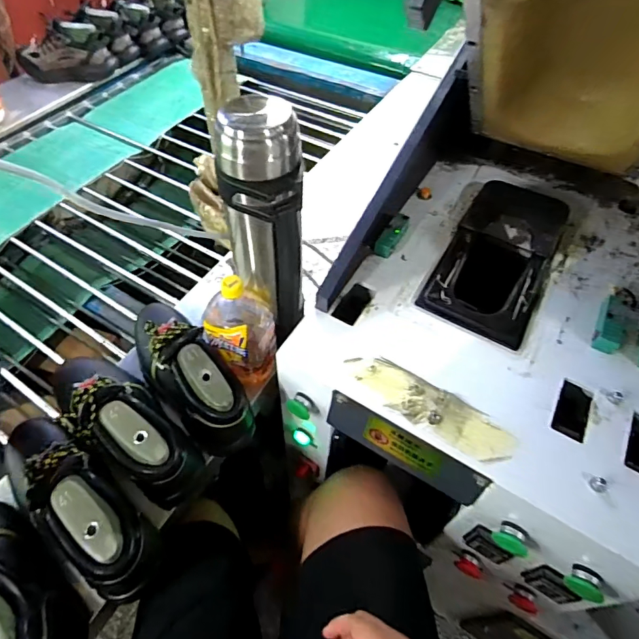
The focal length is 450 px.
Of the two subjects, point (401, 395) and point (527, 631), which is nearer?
point (401, 395)

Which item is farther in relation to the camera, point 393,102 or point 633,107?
point 393,102

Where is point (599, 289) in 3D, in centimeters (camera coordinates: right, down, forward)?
(41.1, -4.7, 67.8)

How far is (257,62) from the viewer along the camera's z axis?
1462 millimetres

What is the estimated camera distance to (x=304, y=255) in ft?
2.980

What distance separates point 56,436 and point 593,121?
2.811 feet

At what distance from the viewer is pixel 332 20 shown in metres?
2.018

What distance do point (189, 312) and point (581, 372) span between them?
64.7 centimetres

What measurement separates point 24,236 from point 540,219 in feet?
4.878

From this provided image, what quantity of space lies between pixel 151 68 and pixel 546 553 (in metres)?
1.666

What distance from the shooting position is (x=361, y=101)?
4.642ft

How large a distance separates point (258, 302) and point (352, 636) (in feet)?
1.370

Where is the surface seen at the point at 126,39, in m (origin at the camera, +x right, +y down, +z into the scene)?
(-0.623, -0.904, 1.335)

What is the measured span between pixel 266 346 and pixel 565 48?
0.583 meters

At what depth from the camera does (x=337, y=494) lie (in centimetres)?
69.7

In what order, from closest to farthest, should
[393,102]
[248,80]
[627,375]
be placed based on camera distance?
[627,375] < [393,102] < [248,80]

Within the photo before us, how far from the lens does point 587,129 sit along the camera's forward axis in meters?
0.644

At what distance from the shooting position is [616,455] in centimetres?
54.5

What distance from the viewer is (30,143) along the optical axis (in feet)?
3.834

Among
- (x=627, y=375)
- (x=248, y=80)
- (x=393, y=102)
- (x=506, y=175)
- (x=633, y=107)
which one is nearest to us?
(x=633, y=107)

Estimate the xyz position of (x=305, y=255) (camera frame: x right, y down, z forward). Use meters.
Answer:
(-0.031, -0.134, 0.905)

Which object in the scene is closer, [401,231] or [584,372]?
[584,372]

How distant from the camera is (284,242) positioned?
1.879 ft
